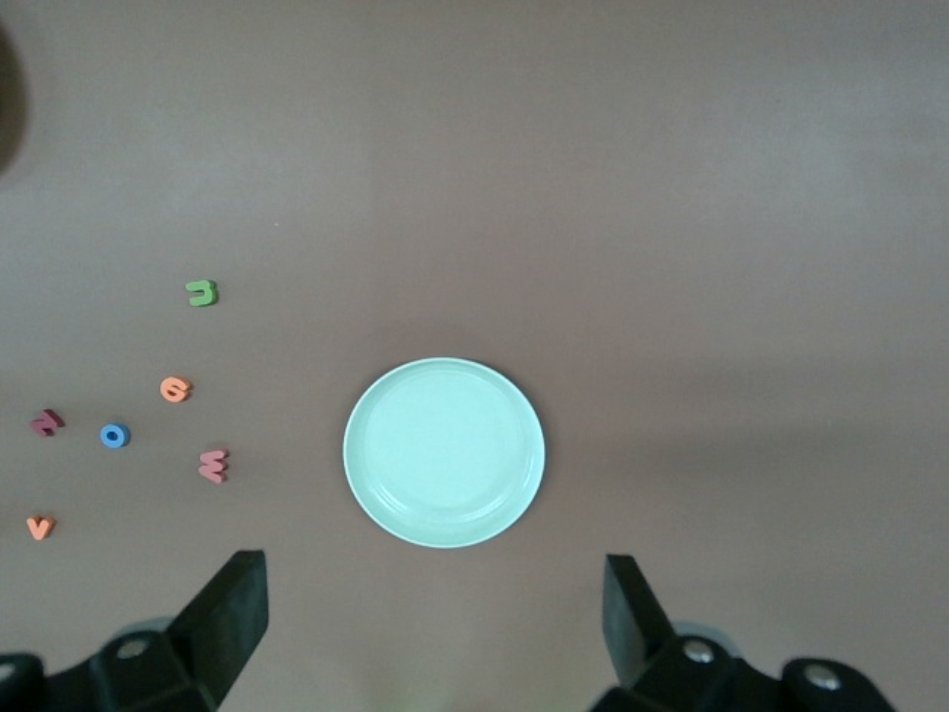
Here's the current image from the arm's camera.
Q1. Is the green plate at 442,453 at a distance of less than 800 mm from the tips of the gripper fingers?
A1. yes

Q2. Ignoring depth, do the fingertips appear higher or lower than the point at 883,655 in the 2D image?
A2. higher

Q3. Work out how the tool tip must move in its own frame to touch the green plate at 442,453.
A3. left 21 mm / down 85 mm / forward 413 mm

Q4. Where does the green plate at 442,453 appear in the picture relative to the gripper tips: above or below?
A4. above

